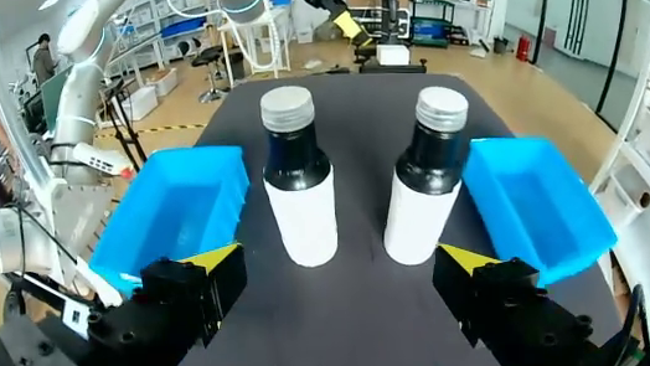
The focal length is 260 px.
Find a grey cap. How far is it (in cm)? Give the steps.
Pixel: (287, 106)
Edge pixels: (262, 113), (313, 104)
Apparent span = sqrt((313 - 262)^2 + (113 - 104)^2) = 52 px
Real span: about 3.7 cm
Depth = focal length * real span / apparent span = 260 * 3.7 / 52 = 18.5 cm
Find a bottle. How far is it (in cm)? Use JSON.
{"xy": [428, 174], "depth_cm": 21.0}
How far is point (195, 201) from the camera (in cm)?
34.7
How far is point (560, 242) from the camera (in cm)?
28.0
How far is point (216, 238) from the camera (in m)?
0.250
